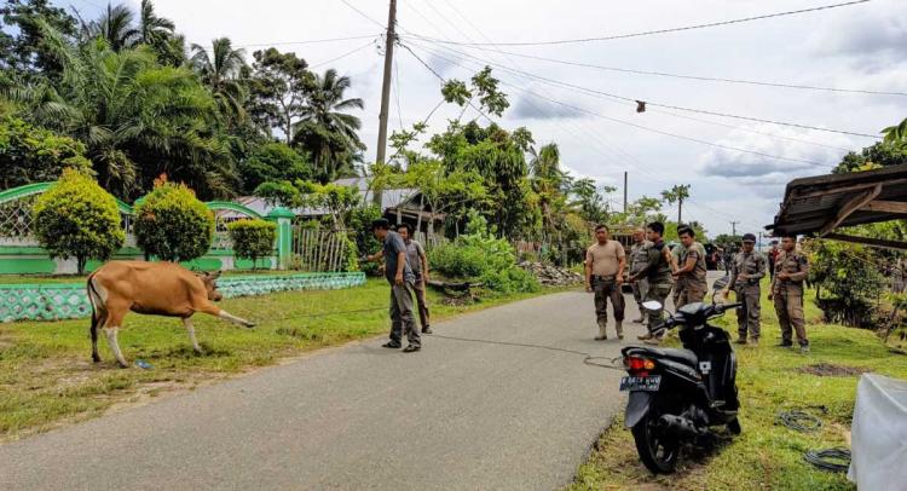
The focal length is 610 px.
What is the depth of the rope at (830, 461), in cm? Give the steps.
Opposite edges: (804, 459), (851, 459)
Physical size ≈ 32.7 cm
Size in the image = 851 - 804 = 47 px
Distance = focal length · physical size / size in the image = 610 · 32.7 / 47 = 424.4 cm
